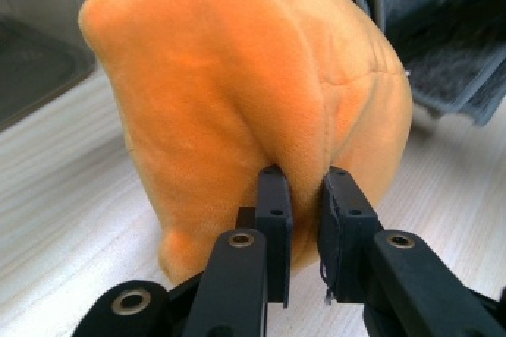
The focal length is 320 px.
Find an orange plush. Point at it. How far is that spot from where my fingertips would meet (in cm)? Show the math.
Where the fingertips would meet: at (303, 193), depth ~ 11.2 cm
Orange plush: at (260, 84), depth ~ 8.6 cm
Forward = object depth - fingertip depth = 8.6 - 11.2 = -2.6 cm
Right of the fingertips ~ -1.4 cm
Down from the fingertips ~ -3.1 cm
Straight-line distance = sqrt(forward**2 + right**2 + down**2) = sqrt((-2.6)**2 + (-1.4)**2 + (-3.1)**2) = 4.3 cm
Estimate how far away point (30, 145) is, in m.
0.183
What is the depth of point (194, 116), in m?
0.094
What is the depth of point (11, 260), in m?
0.143
